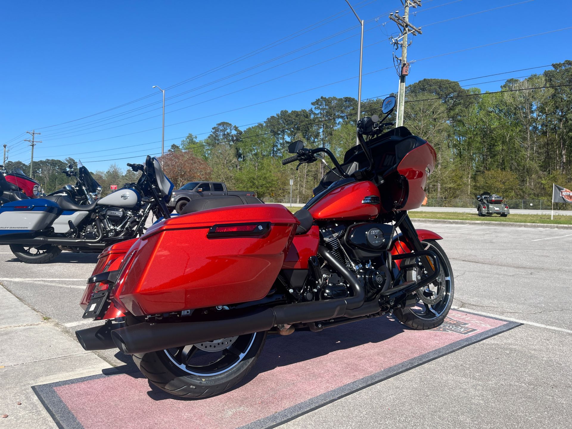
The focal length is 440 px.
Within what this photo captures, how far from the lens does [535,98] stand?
5328 centimetres

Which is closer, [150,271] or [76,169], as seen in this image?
[150,271]

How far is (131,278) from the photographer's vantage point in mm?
2285

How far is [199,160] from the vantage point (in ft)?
173

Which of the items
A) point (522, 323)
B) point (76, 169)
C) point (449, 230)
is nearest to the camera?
point (522, 323)

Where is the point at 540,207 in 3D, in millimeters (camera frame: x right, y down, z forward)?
(24363, -699, 42375)

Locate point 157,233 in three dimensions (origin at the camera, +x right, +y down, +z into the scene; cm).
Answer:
(-66, 10, 228)

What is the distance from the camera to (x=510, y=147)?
57250 mm

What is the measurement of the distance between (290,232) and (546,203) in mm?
46904

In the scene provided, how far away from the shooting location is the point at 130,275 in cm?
231

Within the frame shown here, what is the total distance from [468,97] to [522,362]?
253ft

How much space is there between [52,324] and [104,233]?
2.84 metres

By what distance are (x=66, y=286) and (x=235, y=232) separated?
4.48m

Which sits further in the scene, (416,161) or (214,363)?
(416,161)

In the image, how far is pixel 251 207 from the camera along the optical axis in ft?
8.27

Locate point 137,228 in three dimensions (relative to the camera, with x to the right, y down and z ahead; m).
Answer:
(-2.29, 0.21, 6.85)

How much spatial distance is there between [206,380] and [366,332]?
187 centimetres

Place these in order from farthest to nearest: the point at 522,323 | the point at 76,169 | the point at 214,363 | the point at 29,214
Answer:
the point at 76,169 > the point at 29,214 > the point at 522,323 > the point at 214,363

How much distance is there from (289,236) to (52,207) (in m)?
5.98

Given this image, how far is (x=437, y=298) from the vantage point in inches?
159

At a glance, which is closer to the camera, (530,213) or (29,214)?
(29,214)

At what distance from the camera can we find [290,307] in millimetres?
2779

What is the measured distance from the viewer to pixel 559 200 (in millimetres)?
20812
